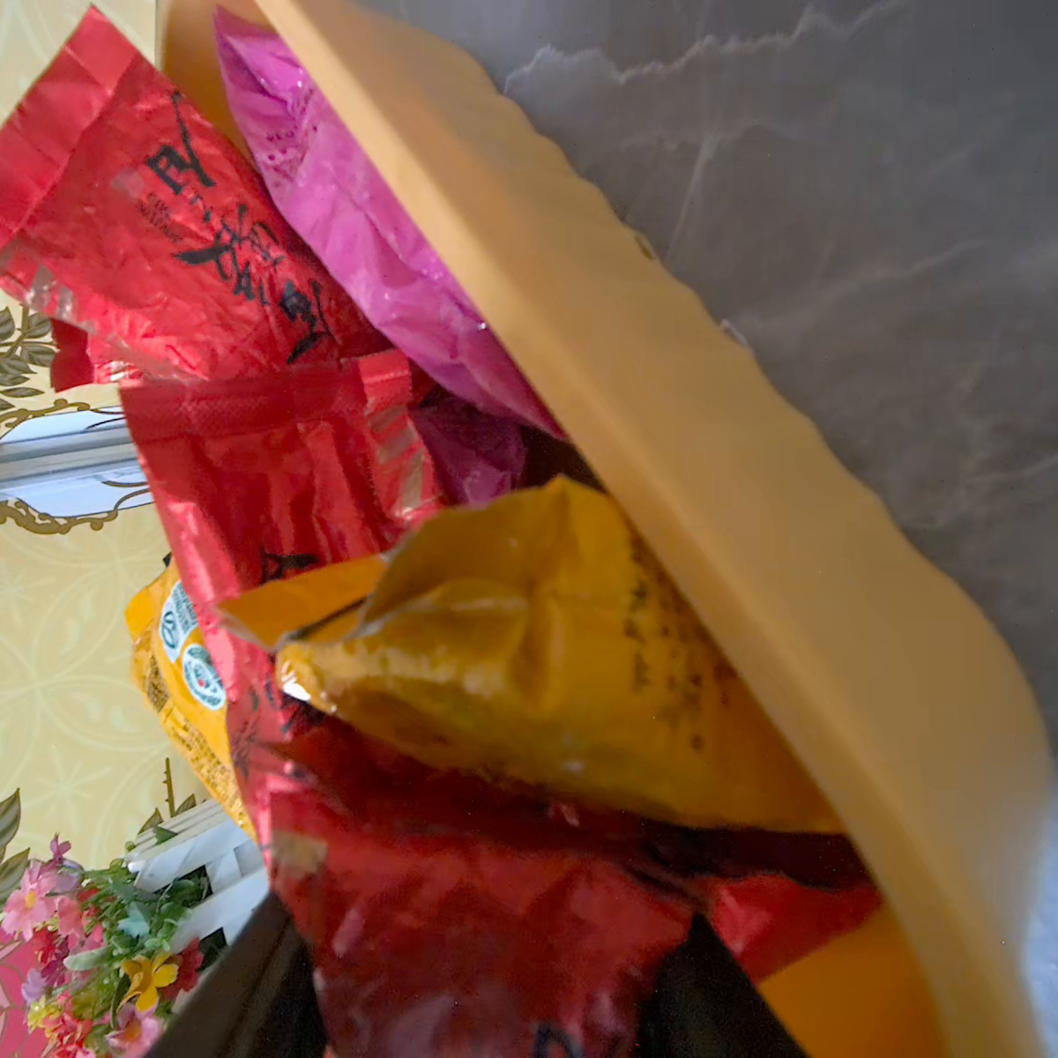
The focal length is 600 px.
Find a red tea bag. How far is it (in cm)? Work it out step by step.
Location: (118, 218)
Opposite edges: (70, 324), (252, 167)
Apparent size = √((252 − 70)² + (324 − 167)²) = 240 px
Real size ≈ 4.9 cm
Distance = focal length × real size / apparent size = 600 × 4.9 / 240 = 12.2 cm
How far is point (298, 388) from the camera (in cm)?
11.2
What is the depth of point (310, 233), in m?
0.116
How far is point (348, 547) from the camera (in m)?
0.109
